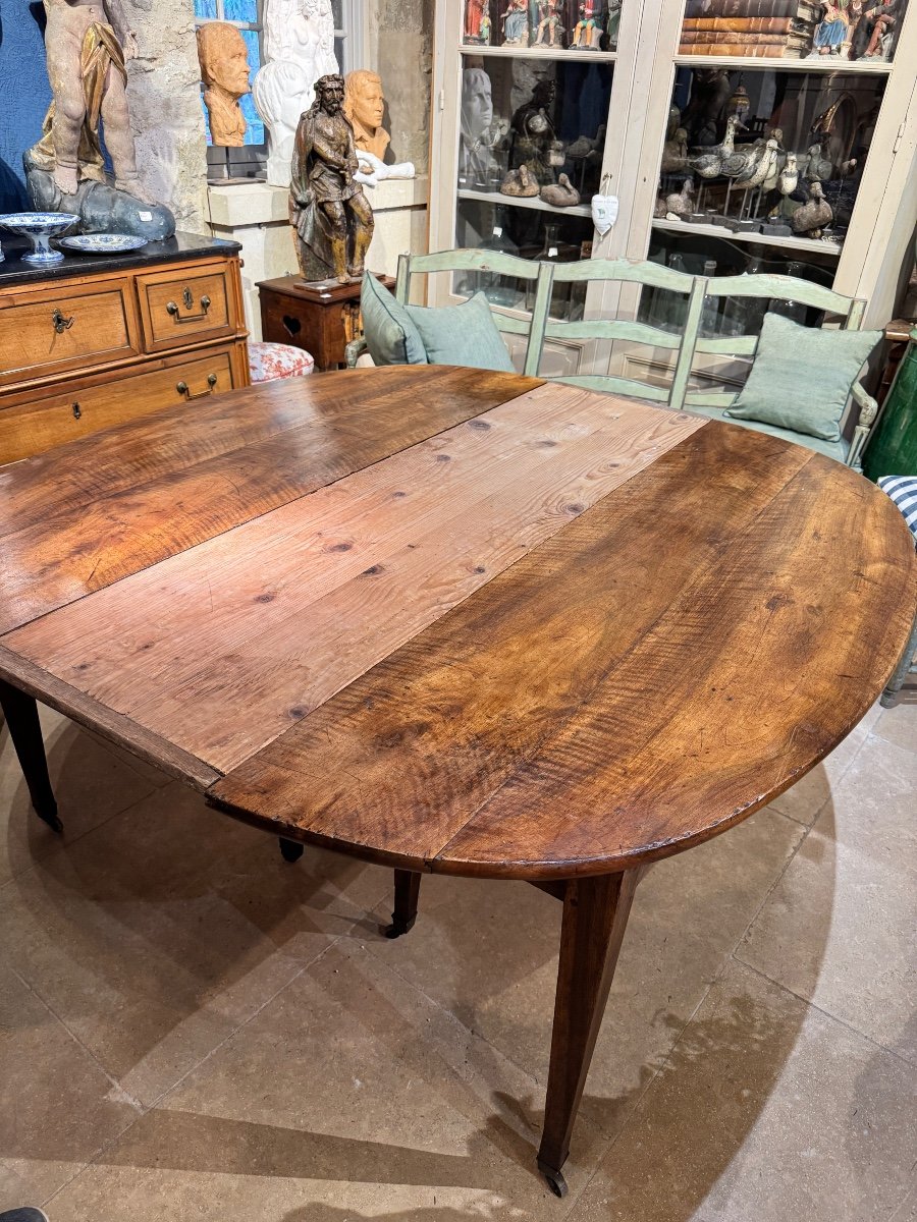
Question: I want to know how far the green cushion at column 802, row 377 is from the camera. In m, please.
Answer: The green cushion at column 802, row 377 sits about 3.17 m away.

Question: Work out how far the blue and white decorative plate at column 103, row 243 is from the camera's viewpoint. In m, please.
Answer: It's about 3.17 m away.

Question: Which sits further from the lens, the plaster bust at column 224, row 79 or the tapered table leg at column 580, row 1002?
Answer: The plaster bust, by depth.

